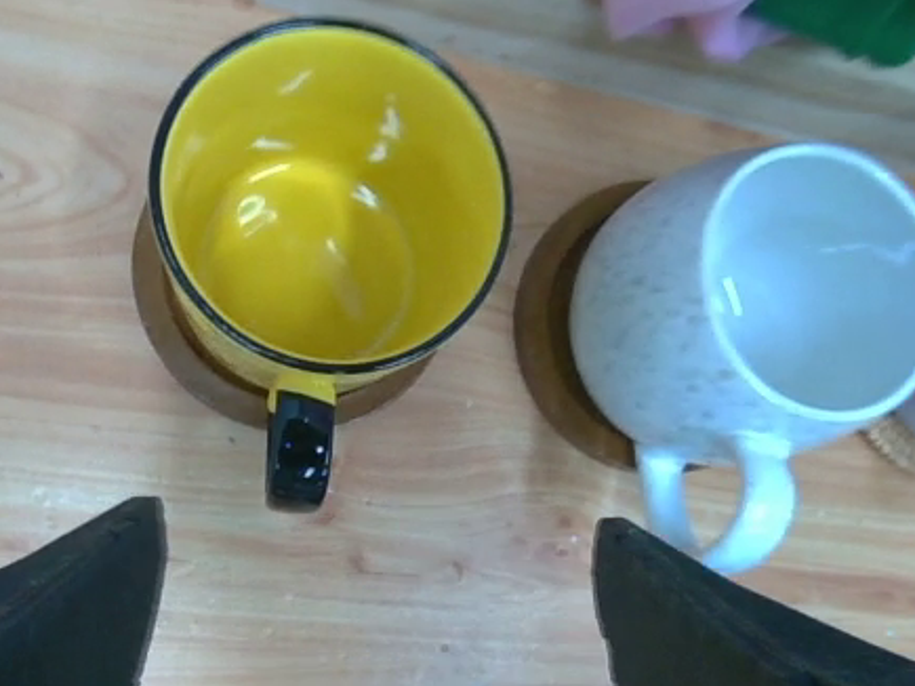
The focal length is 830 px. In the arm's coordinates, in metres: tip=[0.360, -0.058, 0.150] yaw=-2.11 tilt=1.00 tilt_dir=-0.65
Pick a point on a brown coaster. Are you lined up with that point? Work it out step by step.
Brown coaster: at (228, 394)
Where the gripper would land if lowered vertically: (307, 522)
Offset right in the picture ≈ -0.028 m
Offset up in the picture ≈ 0.041 m
Picture right, in the arm's axes = (cos(yaw), sin(yaw)) = (cos(-2.11), sin(-2.11)) = (-0.513, -0.858)
Picture up, in the arm's axes = (-sin(yaw), cos(yaw)) = (0.858, -0.513)
Move = offset right × picture right + offset up × picture up = -0.028 × (-0.513, -0.858) + 0.041 × (0.858, -0.513) = (0.050, 0.003) m
Target = tip + move = (0.360, -0.058) + (0.050, 0.003) = (0.410, -0.055) m
Length of the move = √(0.050² + 0.003²) = 0.050 m
Lined up (within 0.02 m)? 0.050 ≥ 0.02, so no
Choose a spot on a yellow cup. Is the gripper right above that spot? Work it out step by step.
Yellow cup: at (331, 190)
Where the gripper would land if lowered vertically: (307, 522)
Offset right in the picture ≈ 0.003 m
Offset up in the picture ≈ 0.111 m
Picture right, in the arm's axes = (cos(yaw), sin(yaw)) = (cos(-2.11), sin(-2.11)) = (-0.513, -0.858)
Picture up, in the arm's axes = (-sin(yaw), cos(yaw)) = (0.858, -0.513)
Move = offset right × picture right + offset up × picture up = 0.003 × (-0.513, -0.858) + 0.111 × (0.858, -0.513) = (0.094, -0.060) m
Target = tip + move = (0.360, -0.058) + (0.094, -0.060) = (0.454, -0.118) m
Length of the move = √(0.094² + (-0.060)²) = 0.112 m
Lined up (within 0.02 m)? 0.112 ≥ 0.02, so no
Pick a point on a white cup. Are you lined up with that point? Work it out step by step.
White cup: at (760, 299)
Where the gripper would land if lowered vertically: (307, 522)
Offset right in the picture ≈ 0.145 m
Offset up in the picture ≈ 0.077 m
Picture right, in the arm's axes = (cos(yaw), sin(yaw)) = (cos(-2.11), sin(-2.11)) = (-0.513, -0.858)
Picture up, in the arm's axes = (-sin(yaw), cos(yaw)) = (0.858, -0.513)
Move = offset right × picture right + offset up × picture up = 0.145 × (-0.513, -0.858) + 0.077 × (0.858, -0.513) = (-0.008, -0.164) m
Target = tip + move = (0.360, -0.058) + (-0.008, -0.164) = (0.352, -0.222) m
Length of the move = √((-0.008)² + (-0.164)²) = 0.164 m
Lined up (within 0.02 m)? 0.164 ≥ 0.02, so no
